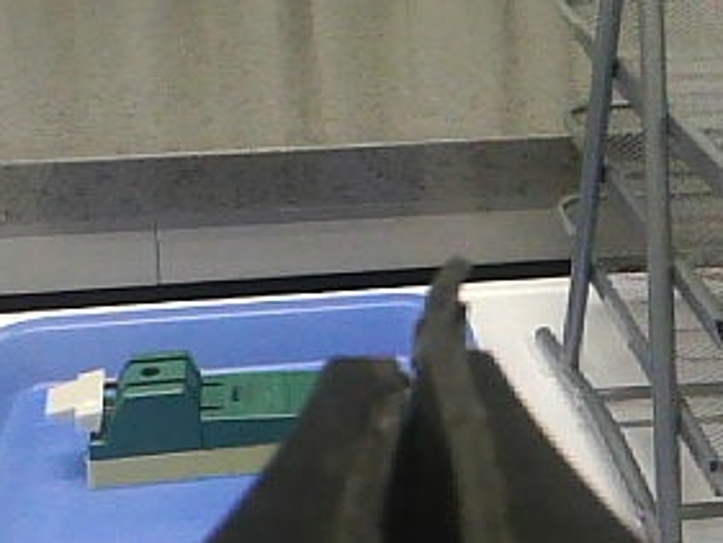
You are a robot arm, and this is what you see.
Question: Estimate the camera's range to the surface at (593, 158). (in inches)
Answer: It's about 23.0 inches away.

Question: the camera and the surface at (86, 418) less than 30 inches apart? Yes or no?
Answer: Yes

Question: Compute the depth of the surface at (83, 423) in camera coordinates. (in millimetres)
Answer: I'd estimate 586 millimetres.

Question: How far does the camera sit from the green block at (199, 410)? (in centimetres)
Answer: That's 59.1 centimetres.

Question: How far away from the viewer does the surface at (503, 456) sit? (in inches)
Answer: It's roughly 3.8 inches from the lens.

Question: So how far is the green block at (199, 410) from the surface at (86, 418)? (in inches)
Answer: Roughly 2.0 inches in a straight line.

